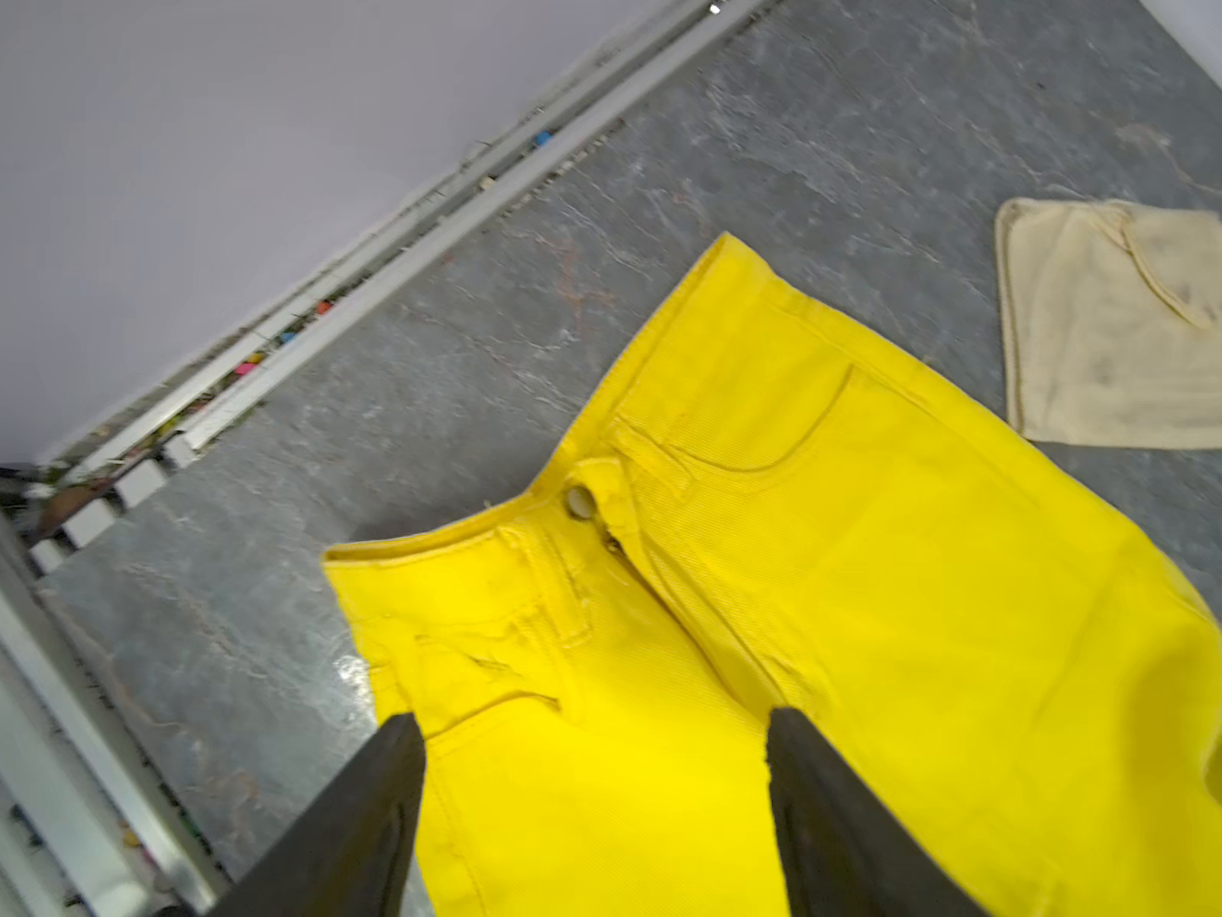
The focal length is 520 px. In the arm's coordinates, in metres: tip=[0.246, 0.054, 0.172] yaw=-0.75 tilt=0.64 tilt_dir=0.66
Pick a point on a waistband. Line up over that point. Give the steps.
Waistband: at (394, 578)
Going straight down, the gripper lands at: (545, 622)
Error right in the picture ≈ -0.068 m
Error up in the picture ≈ 0.020 m
Picture right, in the arm's axes = (cos(yaw), sin(yaw)) = (cos(-0.75), sin(-0.75)) = (0.732, -0.682)
Picture up, in the arm's axes = (-sin(yaw), cos(yaw)) = (0.682, 0.732)
Move = error right × picture right + error up × picture up = -0.068 × (0.732, -0.682) + 0.020 × (0.682, 0.732) = (-0.036, 0.061) m
New position = tip + move = (0.246, 0.054) + (-0.036, 0.061) = (0.210, 0.115) m
Length of the move = √((-0.036)² + 0.061²) = 0.071 m
Lined up to begin with (within 0.02 m)? 0.071 ≥ 0.02, so no
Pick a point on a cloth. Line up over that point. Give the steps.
Cloth: at (1152, 303)
Going straight down, the gripper lands at: (545, 622)
Error right in the picture ≈ 0.354 m
Error up in the picture ≈ 0.160 m
Picture right, in the arm's axes = (cos(yaw), sin(yaw)) = (cos(-0.75), sin(-0.75)) = (0.732, -0.682)
Picture up, in the arm's axes = (-sin(yaw), cos(yaw)) = (0.682, 0.732)
Move = error right × picture right + error up × picture up = 0.354 × (0.732, -0.682) + 0.160 × (0.682, 0.732) = (0.368, -0.124) m
New position = tip + move = (0.246, 0.054) + (0.368, -0.124) = (0.614, -0.070) m
Length of the move = √(0.368² + (-0.124)²) = 0.388 m
Lined up to begin with (within 0.02 m)? 0.388 ≥ 0.02, so no
